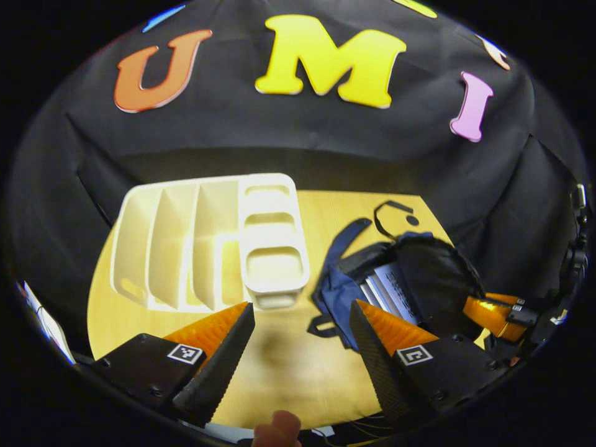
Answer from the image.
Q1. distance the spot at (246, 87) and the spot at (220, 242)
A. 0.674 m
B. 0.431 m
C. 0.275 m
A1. B.

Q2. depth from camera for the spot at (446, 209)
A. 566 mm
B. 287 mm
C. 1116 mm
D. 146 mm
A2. A.

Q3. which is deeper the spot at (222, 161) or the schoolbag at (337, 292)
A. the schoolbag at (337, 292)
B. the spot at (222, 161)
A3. B.

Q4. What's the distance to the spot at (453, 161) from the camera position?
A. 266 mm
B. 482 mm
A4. B.

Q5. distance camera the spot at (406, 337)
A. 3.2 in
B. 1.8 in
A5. A.

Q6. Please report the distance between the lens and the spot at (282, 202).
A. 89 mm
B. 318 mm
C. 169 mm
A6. B.

